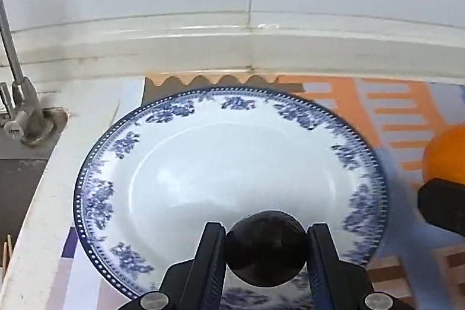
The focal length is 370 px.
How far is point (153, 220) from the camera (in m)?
0.223
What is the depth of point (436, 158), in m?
0.134
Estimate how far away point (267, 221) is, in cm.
11.6
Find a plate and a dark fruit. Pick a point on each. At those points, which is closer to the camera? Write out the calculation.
Plate: pixel (222, 154), depth ≈ 27.4 cm
Dark fruit: pixel (268, 245), depth ≈ 11.1 cm
Comparison: 11.1 < 27.4
Closer: dark fruit
